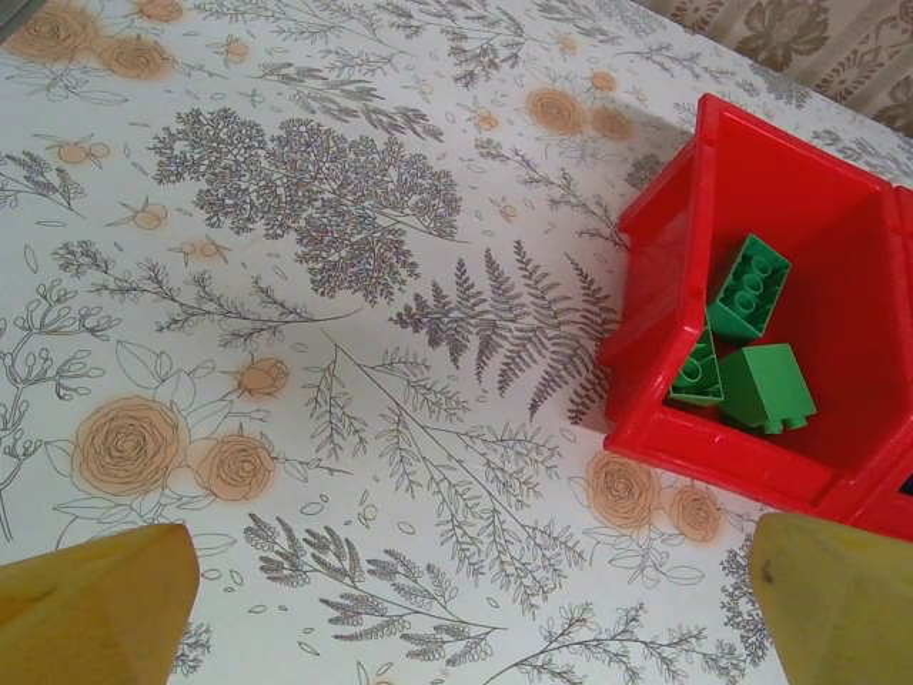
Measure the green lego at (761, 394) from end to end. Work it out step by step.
Physical size ≈ 4.4 cm
Endpoints: (743, 348), (777, 433)
Apparent size = √((777 - 743)² + (433 - 348)²) = 92 px
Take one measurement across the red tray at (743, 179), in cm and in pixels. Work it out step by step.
Physical size ≈ 18.2 cm
Endpoints: (747, 496), (804, 144)
Apparent size = √((804 - 747)² + (496 - 144)²) = 357 px
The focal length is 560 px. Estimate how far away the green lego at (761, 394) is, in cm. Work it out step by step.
Depth = focal length · physical size / apparent size = 560 · 4.4 / 92 = 26.8 cm
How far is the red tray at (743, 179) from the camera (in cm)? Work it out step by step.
Depth = focal length · physical size / apparent size = 560 · 18.2 / 357 = 28.5 cm
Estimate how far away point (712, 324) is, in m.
0.307
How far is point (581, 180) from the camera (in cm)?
34.3
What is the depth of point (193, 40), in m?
0.301
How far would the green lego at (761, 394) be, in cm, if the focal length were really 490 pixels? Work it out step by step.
Depth = focal length · physical size / apparent size = 490 · 4.4 / 92 = 23.4 cm
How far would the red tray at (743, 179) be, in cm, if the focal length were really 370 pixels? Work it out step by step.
Depth = focal length · physical size / apparent size = 370 · 18.2 / 357 = 18.9 cm
